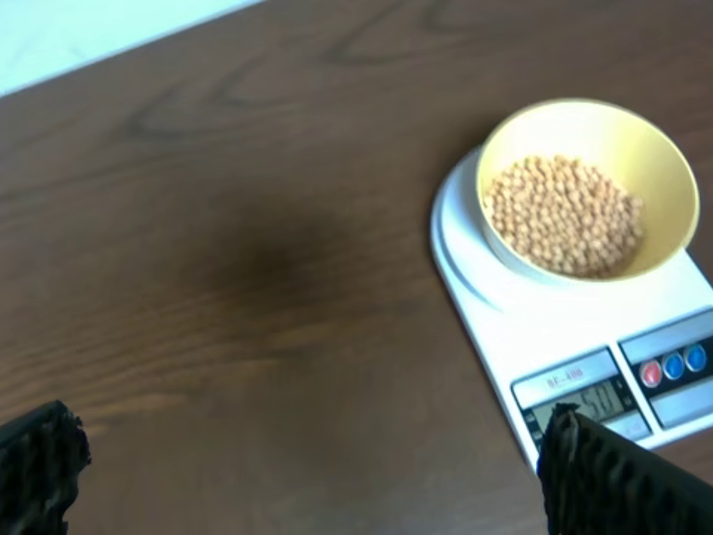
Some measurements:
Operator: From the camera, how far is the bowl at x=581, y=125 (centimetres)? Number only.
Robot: 31.7
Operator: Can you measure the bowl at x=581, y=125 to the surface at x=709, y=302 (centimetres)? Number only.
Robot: 13.7
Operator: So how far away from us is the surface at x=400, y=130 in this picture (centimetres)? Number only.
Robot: 40.8
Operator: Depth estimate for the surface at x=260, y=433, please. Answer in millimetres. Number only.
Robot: 319
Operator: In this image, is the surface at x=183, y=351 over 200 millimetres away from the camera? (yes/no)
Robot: yes
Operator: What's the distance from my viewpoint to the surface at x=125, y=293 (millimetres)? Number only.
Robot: 361
